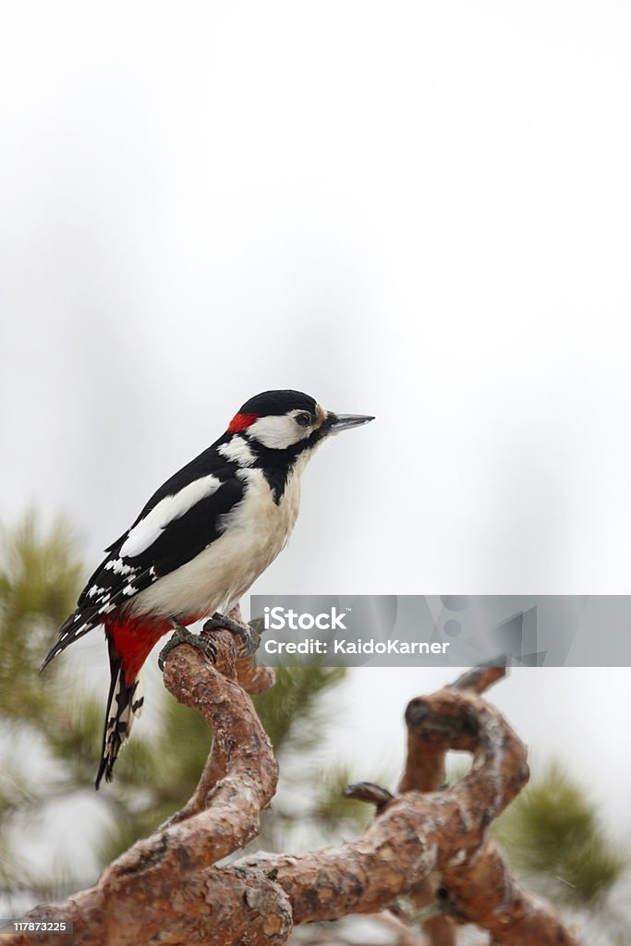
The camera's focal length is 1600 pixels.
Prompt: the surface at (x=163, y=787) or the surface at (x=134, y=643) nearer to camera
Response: The surface at (x=134, y=643)

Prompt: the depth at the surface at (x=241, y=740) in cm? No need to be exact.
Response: 63 centimetres

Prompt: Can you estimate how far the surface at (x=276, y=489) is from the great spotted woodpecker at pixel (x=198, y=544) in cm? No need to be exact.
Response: 5 centimetres

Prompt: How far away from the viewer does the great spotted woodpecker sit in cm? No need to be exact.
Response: 70 centimetres

